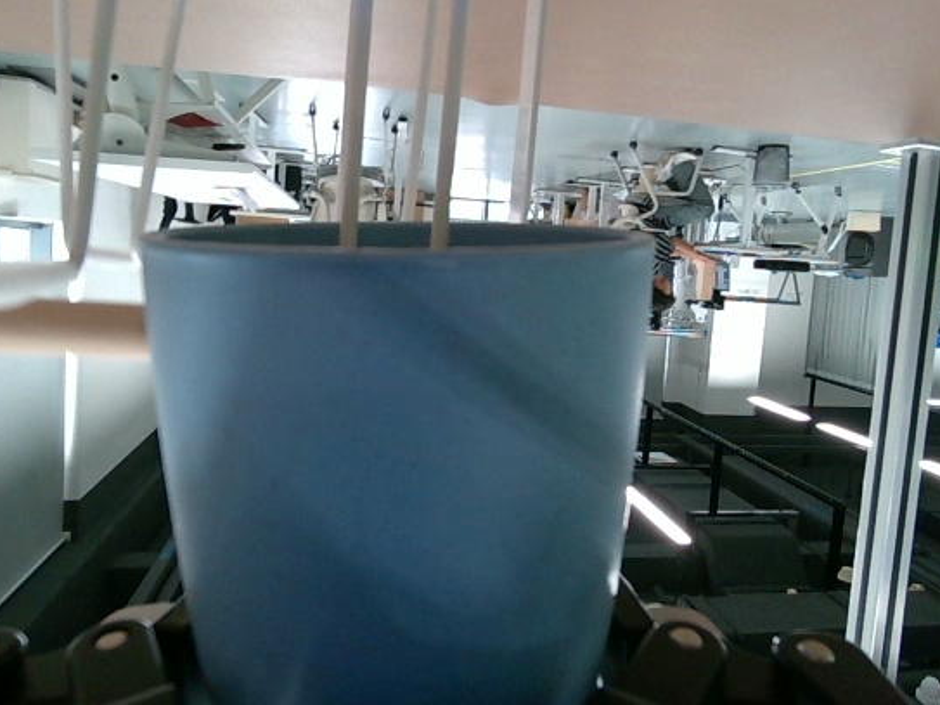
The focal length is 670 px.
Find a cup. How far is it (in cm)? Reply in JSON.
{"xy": [400, 447], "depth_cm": 8.2}
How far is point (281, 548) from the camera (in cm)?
8.6
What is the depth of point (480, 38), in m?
0.441
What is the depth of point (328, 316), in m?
0.078
